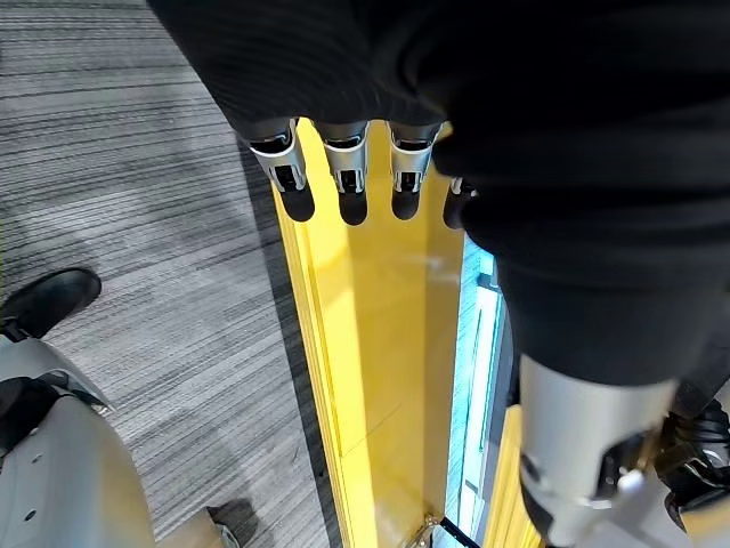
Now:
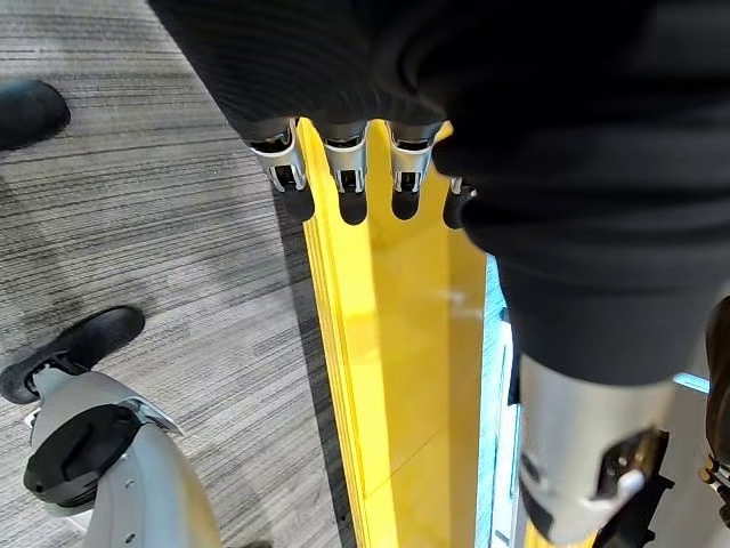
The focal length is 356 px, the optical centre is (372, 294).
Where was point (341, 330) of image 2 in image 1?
[314, 294]
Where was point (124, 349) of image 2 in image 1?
[82, 314]
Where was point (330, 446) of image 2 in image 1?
[307, 409]
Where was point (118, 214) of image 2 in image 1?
[62, 166]
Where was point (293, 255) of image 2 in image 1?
[264, 215]
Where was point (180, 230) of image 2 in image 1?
[135, 185]
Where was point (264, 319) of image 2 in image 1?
[234, 283]
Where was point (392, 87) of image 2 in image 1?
on the gripper
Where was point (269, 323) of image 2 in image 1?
[240, 287]
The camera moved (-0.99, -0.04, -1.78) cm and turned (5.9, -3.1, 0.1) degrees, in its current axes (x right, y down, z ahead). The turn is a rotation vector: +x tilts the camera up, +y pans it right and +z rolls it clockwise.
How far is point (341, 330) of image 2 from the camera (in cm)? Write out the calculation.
Match in image 1: (314, 294)
Lens distortion: small
Corrected for the turn = (314, 294) rotated by (-5.9, 3.1, -0.1) degrees = (333, 331)
Parallax in x = 333 - 341 = -8 px, too small to triangulate
Depth ≈ 57.2 cm
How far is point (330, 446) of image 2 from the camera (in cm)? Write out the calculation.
Match in image 1: (307, 409)
Lens distortion: small
Corrected for the turn = (307, 409) rotated by (-5.9, 3.1, -0.1) degrees = (325, 450)
Parallax in x = 325 - 330 = -5 px, too small to triangulate
Depth ≈ 86.1 cm
